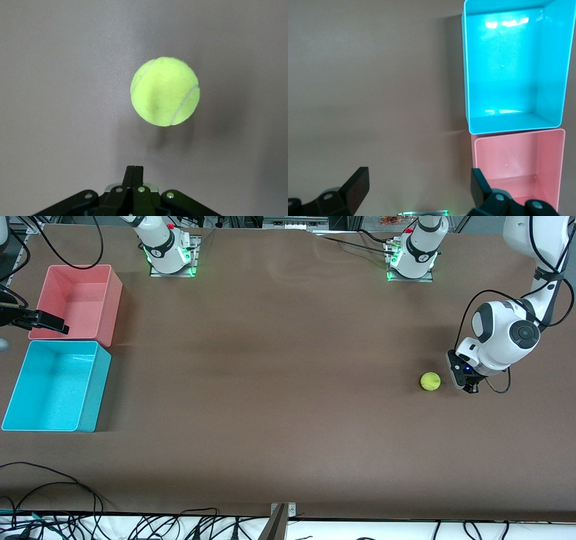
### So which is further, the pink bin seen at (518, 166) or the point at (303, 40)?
the pink bin seen at (518, 166)

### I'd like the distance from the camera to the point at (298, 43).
48.0 cm

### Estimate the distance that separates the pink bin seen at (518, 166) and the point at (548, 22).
44.4 cm

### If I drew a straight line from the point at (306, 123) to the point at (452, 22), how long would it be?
53.6 cm

